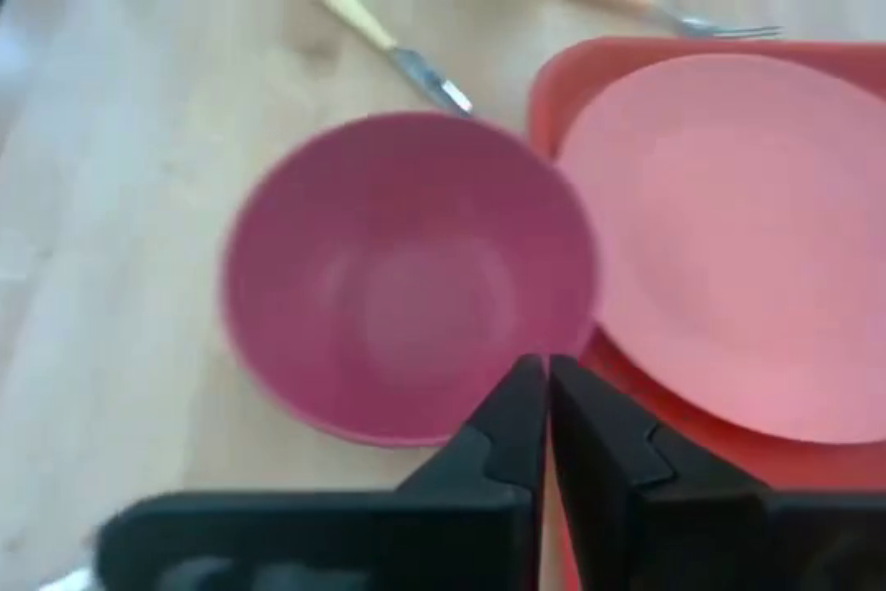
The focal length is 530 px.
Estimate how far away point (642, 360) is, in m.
0.262
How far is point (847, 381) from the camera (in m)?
0.265
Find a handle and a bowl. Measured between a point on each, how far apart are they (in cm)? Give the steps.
Handle: at (369, 27), depth ≈ 36.1 cm
Bowl: at (409, 273), depth ≈ 27.3 cm
Gap in the image plane ≈ 17.6 cm
Depth gap = 36.1 - 27.3 = 8.8 cm
Distance = √(gap in the image plane² + depth gap²) = √(17.6² + 8.8²) = 19.7 cm
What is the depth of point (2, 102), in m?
0.324
